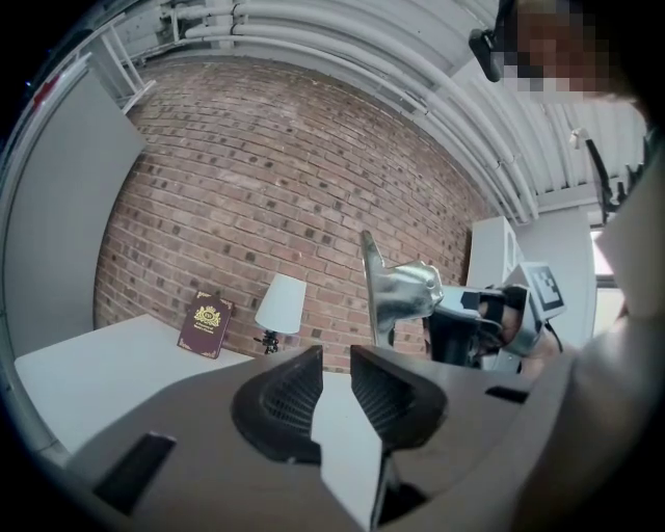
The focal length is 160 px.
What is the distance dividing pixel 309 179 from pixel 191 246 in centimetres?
59.3

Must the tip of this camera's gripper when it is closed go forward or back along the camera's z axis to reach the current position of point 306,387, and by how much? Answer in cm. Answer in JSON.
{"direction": "back", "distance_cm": 2.8}

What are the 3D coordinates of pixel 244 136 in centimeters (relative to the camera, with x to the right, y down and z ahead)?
(-43.6, -63.0, 56.9)

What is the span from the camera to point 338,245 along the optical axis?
701 millimetres

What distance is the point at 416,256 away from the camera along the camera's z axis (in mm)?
840

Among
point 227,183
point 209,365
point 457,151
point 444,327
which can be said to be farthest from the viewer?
point 457,151

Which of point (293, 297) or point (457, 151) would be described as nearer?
point (293, 297)

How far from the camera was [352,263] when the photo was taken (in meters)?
0.721

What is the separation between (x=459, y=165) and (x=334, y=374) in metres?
1.898

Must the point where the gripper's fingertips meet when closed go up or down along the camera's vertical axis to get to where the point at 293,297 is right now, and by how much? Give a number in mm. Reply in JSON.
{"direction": "down", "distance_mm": 50}

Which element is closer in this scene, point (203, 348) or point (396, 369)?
point (396, 369)

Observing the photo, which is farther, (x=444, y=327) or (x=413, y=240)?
(x=413, y=240)

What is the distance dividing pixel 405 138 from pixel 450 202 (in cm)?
56.6

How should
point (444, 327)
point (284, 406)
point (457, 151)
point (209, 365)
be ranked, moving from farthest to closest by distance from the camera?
point (457, 151) → point (209, 365) → point (444, 327) → point (284, 406)

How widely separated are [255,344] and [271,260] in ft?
1.211

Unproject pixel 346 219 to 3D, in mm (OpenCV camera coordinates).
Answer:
(57, -216, 715)

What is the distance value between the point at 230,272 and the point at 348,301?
0.528m

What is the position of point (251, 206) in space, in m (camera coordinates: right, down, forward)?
(-0.347, -0.251, 0.591)

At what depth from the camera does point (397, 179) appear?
81.5 centimetres

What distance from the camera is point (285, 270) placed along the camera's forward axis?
0.631m

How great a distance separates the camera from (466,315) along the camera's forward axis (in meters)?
0.120

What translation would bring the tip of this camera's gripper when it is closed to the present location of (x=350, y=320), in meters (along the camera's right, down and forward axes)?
(0.070, 0.207, 0.605)

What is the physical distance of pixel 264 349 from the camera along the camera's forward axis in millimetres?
592

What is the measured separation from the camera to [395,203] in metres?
0.803

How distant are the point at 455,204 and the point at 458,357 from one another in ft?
4.304

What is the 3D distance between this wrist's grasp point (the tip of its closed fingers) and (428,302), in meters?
0.090

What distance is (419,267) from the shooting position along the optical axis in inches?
5.44
